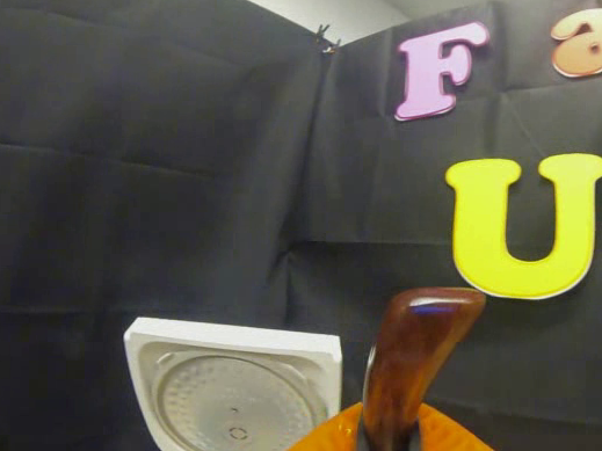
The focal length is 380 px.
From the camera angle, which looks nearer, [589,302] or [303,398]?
[303,398]

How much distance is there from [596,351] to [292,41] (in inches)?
57.30

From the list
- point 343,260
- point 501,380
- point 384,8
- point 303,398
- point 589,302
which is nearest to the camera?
point 303,398

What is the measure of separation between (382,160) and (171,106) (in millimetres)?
643

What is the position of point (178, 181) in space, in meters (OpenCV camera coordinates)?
(-0.352, -0.141, 1.009)

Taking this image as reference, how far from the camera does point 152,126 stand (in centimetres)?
97.2

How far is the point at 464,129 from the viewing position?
73.1 centimetres

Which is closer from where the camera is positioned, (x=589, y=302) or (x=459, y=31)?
(x=589, y=302)

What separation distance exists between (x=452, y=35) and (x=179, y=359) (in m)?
1.008

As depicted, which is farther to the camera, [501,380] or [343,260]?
[343,260]

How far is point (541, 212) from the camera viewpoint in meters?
0.573

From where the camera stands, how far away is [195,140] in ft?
3.408

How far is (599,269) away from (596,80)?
456mm

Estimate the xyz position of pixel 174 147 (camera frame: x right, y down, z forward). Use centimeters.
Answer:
(-37.0, -25.0, 100.5)

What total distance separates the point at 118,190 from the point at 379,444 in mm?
990

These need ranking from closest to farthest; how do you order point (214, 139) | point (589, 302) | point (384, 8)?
point (589, 302) → point (214, 139) → point (384, 8)

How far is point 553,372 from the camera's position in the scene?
1.592 feet

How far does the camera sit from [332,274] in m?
0.870

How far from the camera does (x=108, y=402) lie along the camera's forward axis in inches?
34.25

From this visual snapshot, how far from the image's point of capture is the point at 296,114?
112.2 cm

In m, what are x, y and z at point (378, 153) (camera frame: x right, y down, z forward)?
(0.183, -0.199, 0.873)

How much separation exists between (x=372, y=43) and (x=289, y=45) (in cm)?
40.6

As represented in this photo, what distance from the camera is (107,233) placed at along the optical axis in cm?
90.0
